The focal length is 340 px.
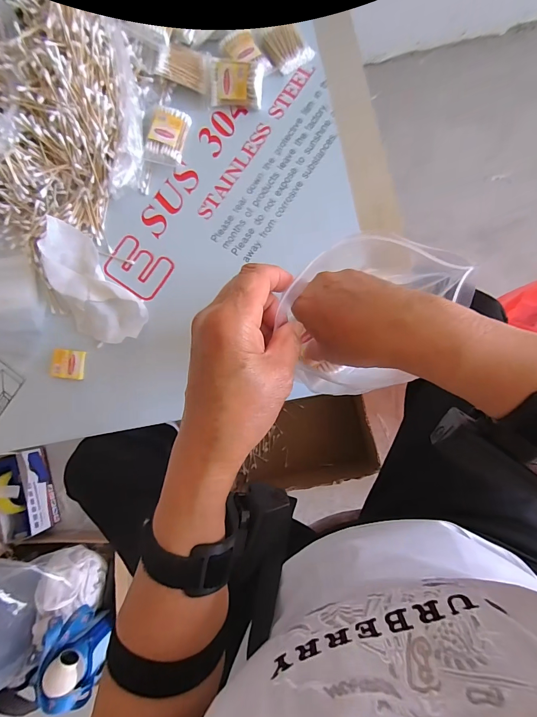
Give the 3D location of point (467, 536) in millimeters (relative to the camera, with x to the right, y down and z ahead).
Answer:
(199, 178, 342)

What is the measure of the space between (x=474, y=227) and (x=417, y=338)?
936mm

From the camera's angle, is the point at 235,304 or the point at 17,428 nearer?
the point at 235,304

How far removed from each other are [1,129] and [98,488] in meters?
0.479

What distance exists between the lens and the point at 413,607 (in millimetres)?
180

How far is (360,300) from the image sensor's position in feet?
0.749

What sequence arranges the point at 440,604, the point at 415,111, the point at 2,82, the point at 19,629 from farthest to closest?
the point at 415,111 > the point at 19,629 > the point at 2,82 > the point at 440,604

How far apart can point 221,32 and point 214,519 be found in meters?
0.656

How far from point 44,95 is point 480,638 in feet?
2.147

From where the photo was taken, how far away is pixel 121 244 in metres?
0.502

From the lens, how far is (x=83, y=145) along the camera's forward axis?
463 mm

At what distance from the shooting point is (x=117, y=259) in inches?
19.63

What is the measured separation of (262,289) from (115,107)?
0.449 meters

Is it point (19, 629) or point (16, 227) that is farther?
point (19, 629)

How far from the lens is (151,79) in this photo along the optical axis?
49.8 cm

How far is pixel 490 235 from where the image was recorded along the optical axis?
36.58 inches

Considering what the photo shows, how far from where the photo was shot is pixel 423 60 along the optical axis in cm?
93.3

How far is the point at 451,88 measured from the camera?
0.932 m

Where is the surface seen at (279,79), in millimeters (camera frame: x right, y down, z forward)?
(16, -414, 509)

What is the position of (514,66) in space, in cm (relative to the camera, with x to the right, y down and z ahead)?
(67.4, -80.1, 93.9)

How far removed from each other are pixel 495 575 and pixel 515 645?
17.7 cm

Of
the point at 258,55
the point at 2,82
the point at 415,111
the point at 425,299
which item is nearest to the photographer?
the point at 425,299

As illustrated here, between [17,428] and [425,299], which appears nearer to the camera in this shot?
[425,299]
